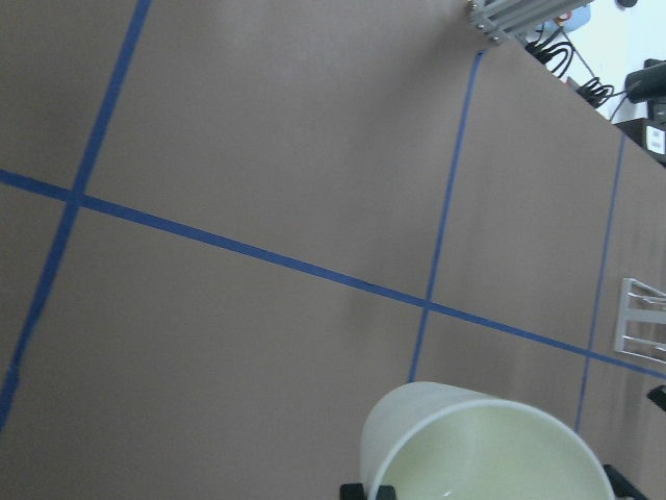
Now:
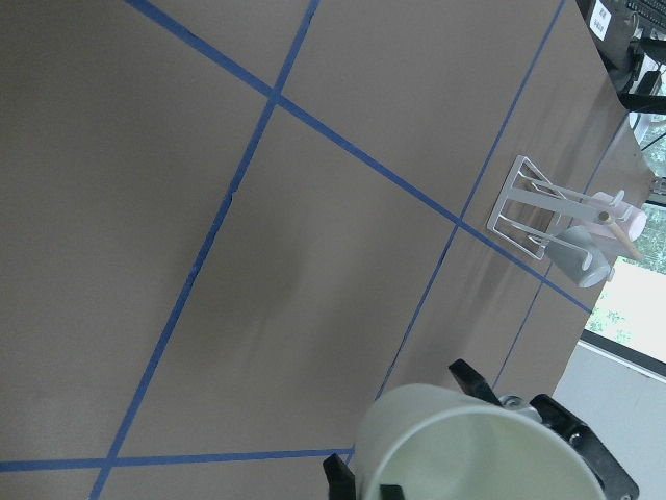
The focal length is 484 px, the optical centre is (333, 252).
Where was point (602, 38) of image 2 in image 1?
[661, 152]
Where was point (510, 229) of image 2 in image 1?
[636, 345]
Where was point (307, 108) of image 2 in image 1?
[449, 303]
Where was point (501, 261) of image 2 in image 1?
[636, 378]
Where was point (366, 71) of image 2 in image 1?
[485, 259]
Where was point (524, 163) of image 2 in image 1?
[633, 283]
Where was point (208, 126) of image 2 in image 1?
[385, 341]
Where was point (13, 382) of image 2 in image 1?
out of view
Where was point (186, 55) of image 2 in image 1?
[365, 296]
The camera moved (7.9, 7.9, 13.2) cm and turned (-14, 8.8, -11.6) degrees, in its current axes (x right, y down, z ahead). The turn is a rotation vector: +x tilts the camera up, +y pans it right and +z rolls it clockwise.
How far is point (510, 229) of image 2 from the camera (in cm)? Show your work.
In image 1: (636, 345)
Lens distortion: small
With the camera's turn undone = (636, 345) rotated by (14, -8.8, 11.6) degrees = (524, 270)
Disparity in y = 270 - 229 = 41 px
Pixels from centre = 270 - 252 = 18 px
Depth = (focal length × move down - pixels from centre × move ahead) / disparity = (484 × 7.9 - 18 × 13.2) / 41 = (3823.6 - 237.6) / 41 = 3586 / 41 = 87.5 cm
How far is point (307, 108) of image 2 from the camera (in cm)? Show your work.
In image 1: (449, 303)
Lens distortion: small
With the camera's turn undone = (449, 303) rotated by (14, -8.8, 11.6) degrees = (372, 199)
Disparity in y = 199 - 108 = 91 px
Pixels from centre = 199 - 252 = -53 px
Depth = (focal length × move down - pixels from centre × move ahead) / disparity = (484 × 7.9 - (-53) × 13.2) / 91 = (3823.6 - (-699.6)) / 91 = 4523.2 / 91 = 49.7 cm
